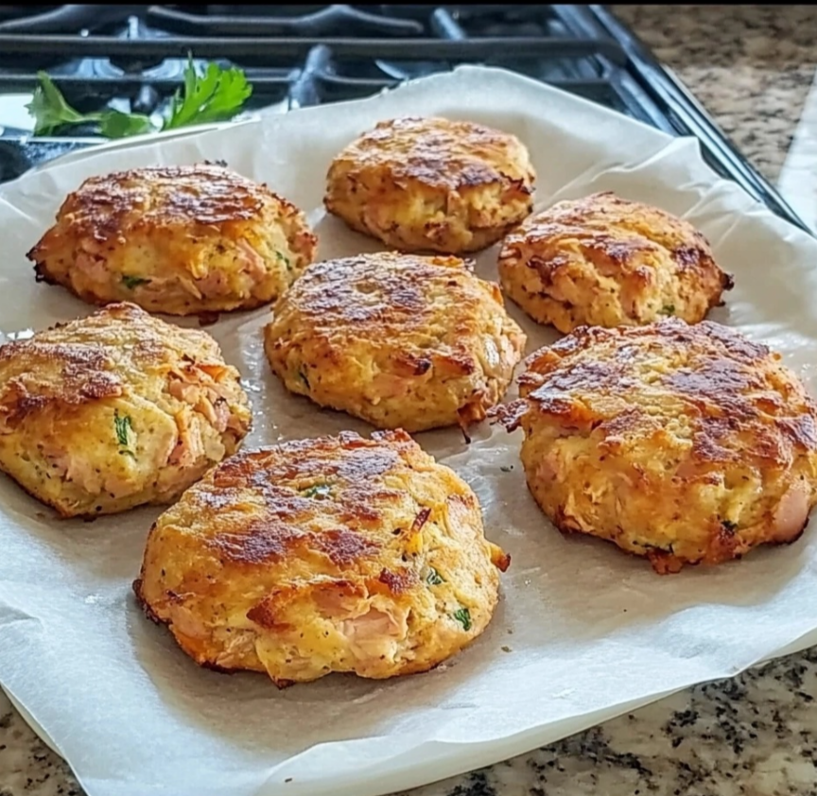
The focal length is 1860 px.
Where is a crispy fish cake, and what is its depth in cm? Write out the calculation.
Pixel: (323, 562)
Edge pixels: (142, 570), (502, 553)
Apparent size = √((502 − 142)² + (570 − 553)²) = 360 px
True size ≈ 8.9 cm
Distance = focal length × true size ÷ apparent size = 1860 × 8.9 ÷ 360 = 46.0 cm
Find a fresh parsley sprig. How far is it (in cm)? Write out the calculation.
Pixel: (182, 107)
Edge pixels: (33, 116), (251, 94)
Apparent size = √((251 − 33)² + (116 − 94)²) = 219 px
True size ≈ 7.8 cm
Distance = focal length × true size ÷ apparent size = 1860 × 7.8 ÷ 219 = 66.2 cm
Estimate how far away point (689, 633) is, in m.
0.460
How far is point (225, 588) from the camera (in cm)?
45.1
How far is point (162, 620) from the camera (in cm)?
45.8
